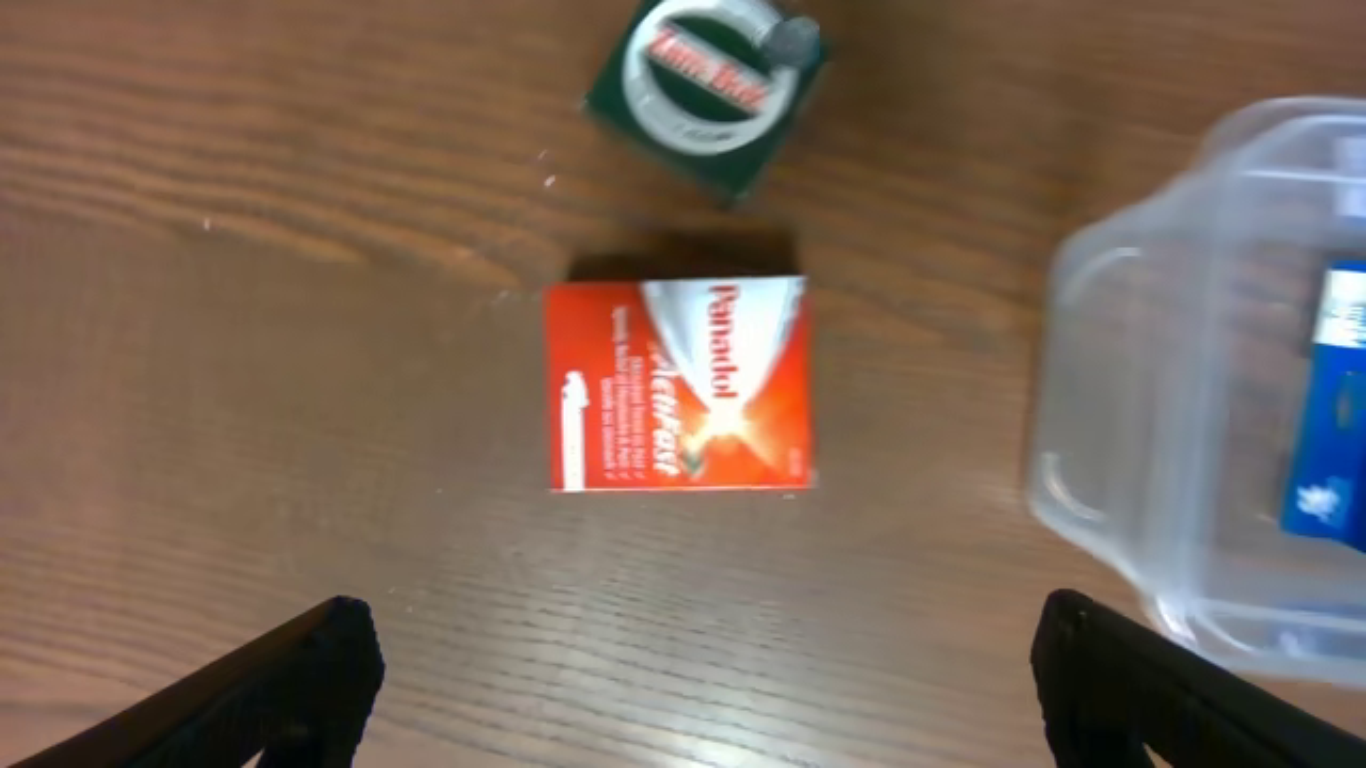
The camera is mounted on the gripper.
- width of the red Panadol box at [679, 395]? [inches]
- about 3 inches
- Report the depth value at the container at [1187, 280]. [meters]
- about 0.25 meters
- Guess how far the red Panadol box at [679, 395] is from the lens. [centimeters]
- about 23 centimeters
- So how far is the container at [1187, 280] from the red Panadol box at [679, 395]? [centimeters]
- about 19 centimeters
